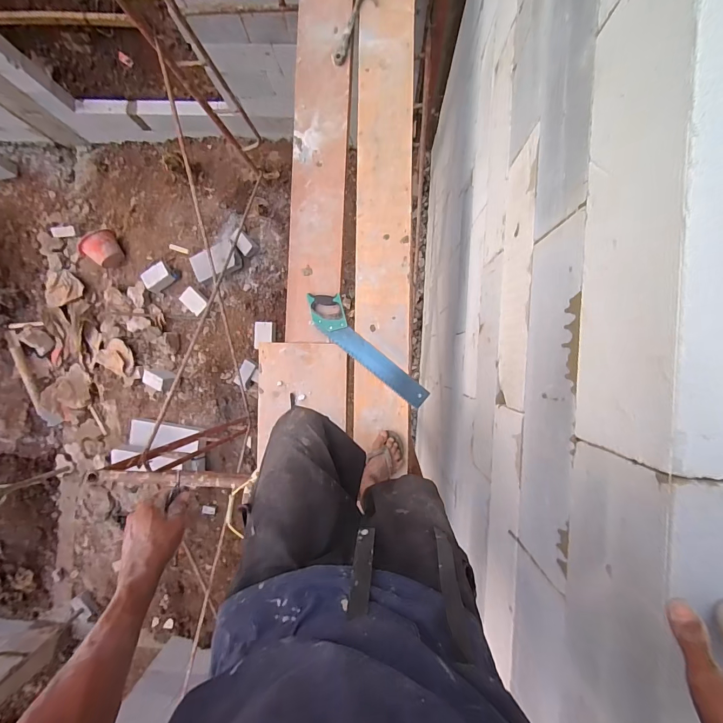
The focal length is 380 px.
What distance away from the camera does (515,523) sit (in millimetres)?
763

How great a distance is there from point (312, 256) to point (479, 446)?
76.0 cm

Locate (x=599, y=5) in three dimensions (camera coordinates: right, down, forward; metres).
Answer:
(0.344, -0.515, 0.550)

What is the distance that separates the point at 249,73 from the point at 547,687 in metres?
2.603

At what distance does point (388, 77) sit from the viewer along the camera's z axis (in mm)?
1145

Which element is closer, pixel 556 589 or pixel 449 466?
pixel 556 589

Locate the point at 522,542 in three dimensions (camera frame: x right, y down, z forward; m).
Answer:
(0.306, 0.345, 0.724)

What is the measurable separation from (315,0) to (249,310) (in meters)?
1.697

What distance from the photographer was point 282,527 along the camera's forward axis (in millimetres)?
538

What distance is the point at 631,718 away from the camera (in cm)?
40.3

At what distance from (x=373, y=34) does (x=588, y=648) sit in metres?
1.522

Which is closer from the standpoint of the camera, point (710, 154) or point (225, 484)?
point (710, 154)

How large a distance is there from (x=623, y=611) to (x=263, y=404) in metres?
1.010

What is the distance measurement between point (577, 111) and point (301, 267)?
2.666ft

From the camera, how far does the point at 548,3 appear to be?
2.385 feet

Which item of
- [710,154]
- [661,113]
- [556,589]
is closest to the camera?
[710,154]

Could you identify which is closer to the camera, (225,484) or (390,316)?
(390,316)

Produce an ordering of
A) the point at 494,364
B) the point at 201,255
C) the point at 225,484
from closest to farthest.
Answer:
the point at 494,364
the point at 225,484
the point at 201,255

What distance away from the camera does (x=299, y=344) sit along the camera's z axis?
121.5cm

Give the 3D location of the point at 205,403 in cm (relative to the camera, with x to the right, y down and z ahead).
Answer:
(-103.6, 28.1, 251.8)

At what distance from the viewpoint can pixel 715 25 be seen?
0.365 m

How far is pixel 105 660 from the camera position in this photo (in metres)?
0.339

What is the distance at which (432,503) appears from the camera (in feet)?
2.394
